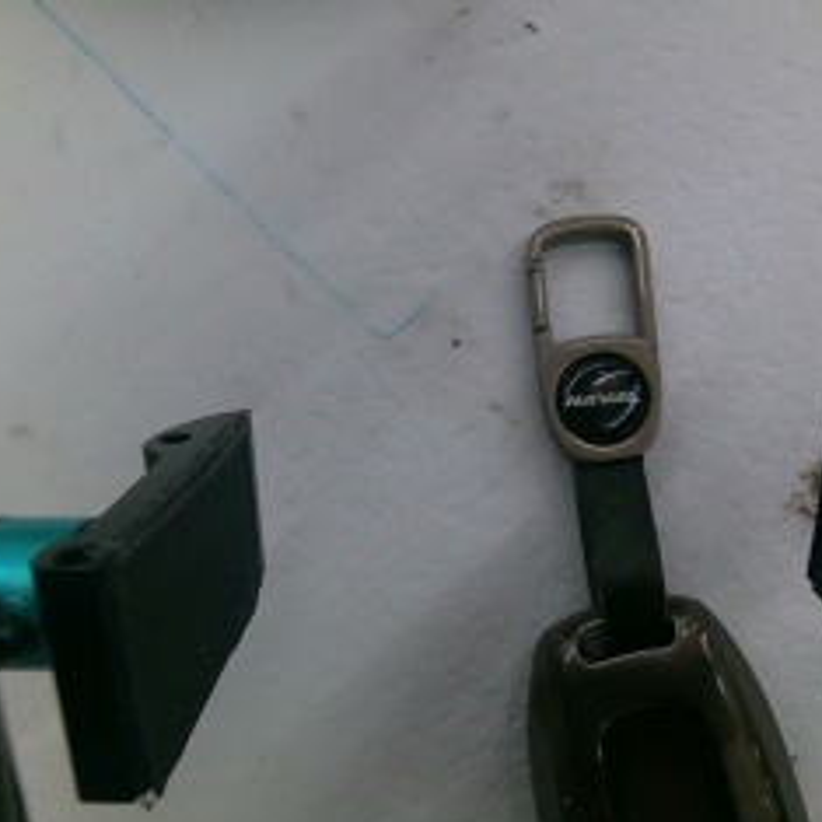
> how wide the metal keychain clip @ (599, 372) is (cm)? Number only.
2.2
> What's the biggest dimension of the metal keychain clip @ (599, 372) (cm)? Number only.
4.3
